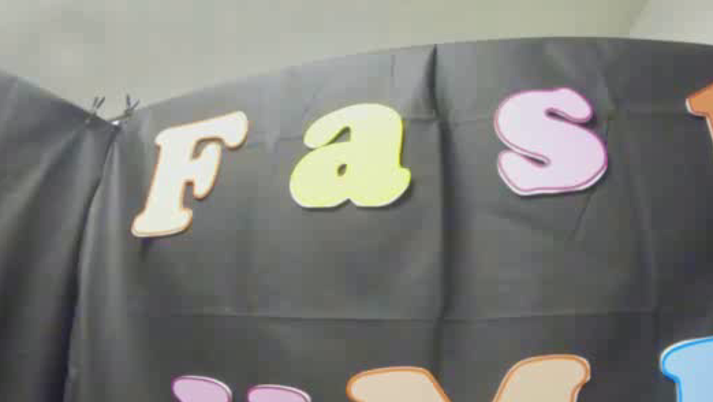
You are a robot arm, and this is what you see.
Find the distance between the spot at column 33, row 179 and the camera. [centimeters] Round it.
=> 87 cm.
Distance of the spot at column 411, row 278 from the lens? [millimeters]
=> Approximately 663 mm.
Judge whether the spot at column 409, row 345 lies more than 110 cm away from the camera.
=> no
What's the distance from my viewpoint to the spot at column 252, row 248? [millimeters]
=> Depth: 784 mm.
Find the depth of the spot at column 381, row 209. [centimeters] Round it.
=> About 74 cm.
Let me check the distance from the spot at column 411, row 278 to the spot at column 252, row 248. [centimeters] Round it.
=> It comes to 30 cm.
